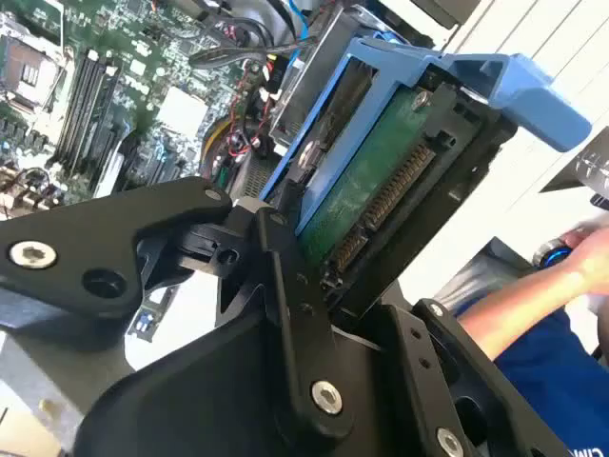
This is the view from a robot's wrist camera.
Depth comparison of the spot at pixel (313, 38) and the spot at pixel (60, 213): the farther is the spot at pixel (313, 38).
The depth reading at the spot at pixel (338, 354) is 7.5 cm.
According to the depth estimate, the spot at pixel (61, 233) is 7.1 cm from the camera.
